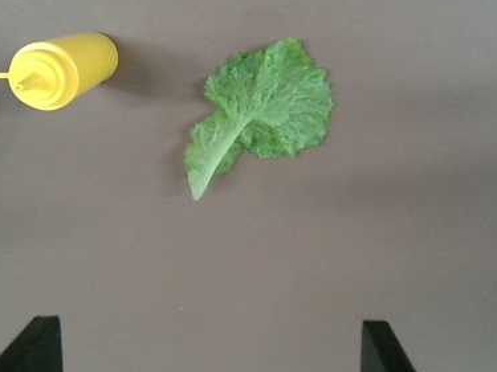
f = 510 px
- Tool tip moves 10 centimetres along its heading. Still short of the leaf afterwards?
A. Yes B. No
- A
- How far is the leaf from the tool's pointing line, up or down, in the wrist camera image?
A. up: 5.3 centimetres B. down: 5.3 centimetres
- A
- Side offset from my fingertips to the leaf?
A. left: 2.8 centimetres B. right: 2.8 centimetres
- B
